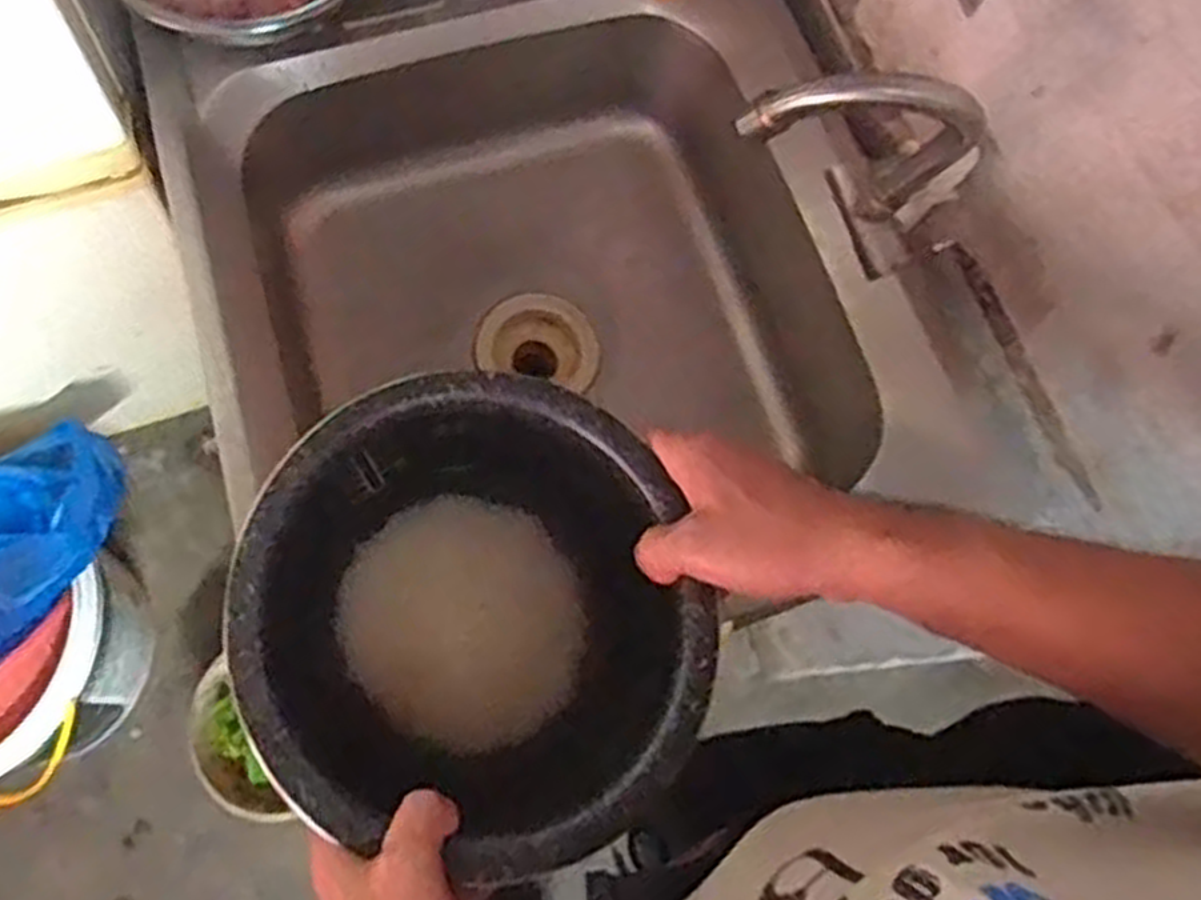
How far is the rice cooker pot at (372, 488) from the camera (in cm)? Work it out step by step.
Edges: (470, 372), (470, 886)
True size ≈ 27.3 cm
Apparent size = 886 - 372 = 514 px
Focal length ≈ 1010 px
Depth = focal length × true size / apparent size = 1010 × 27.3 / 514 = 53.6 cm
